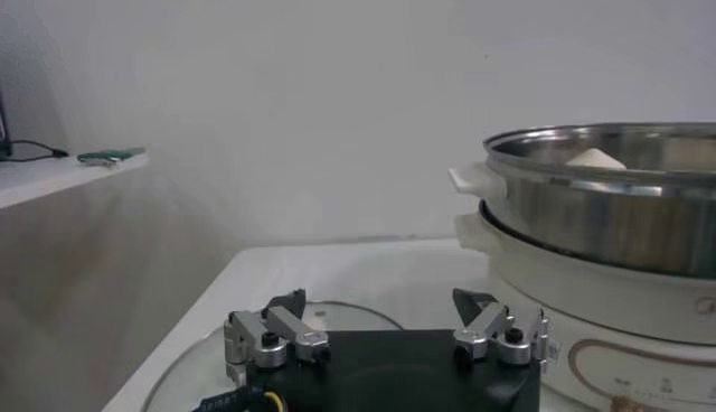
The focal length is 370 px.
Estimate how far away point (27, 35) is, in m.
0.647
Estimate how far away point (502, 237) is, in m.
0.344
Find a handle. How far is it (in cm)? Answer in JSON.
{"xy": [476, 180], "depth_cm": 34.7}
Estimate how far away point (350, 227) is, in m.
0.718
